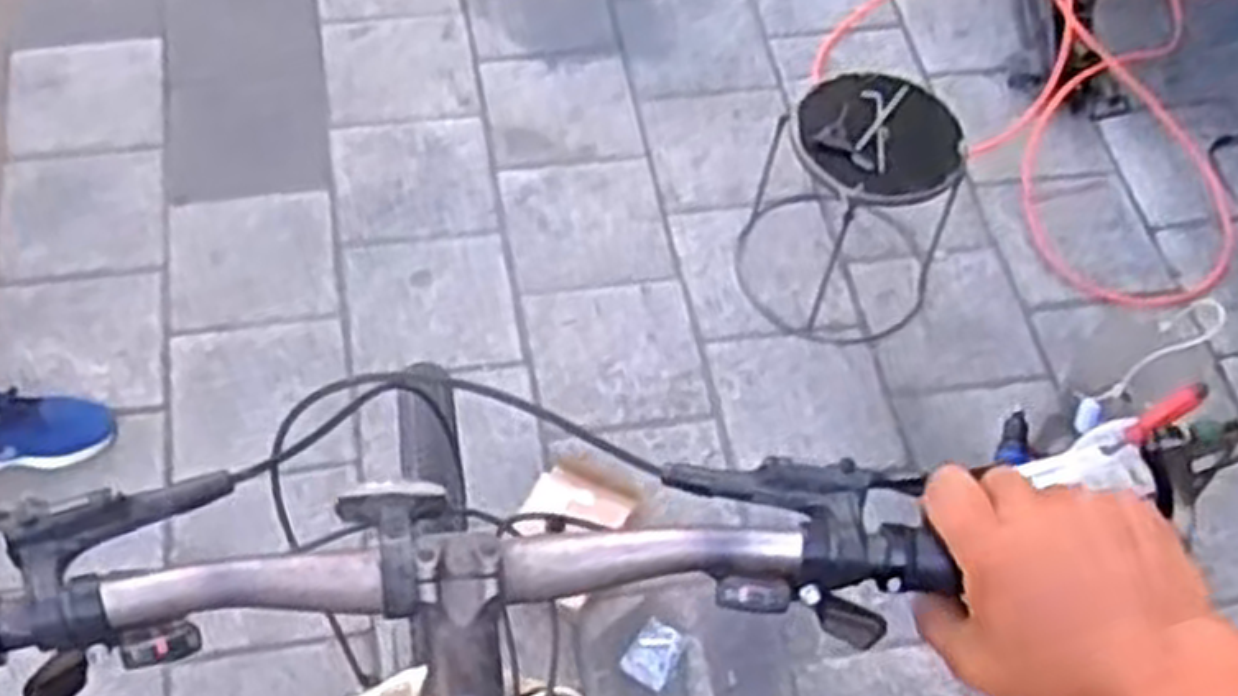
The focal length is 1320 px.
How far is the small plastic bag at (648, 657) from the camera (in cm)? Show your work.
Opposite edges: (672, 626), (636, 684)
Actual size ≈ 8.5 cm
Size in pixels = sqrt((672 - 636)^2 + (684 - 626)^2) = 68 px
Depth = focal length * actual size / size in pixels = 1320 * 8.5 / 68 = 165.0 cm
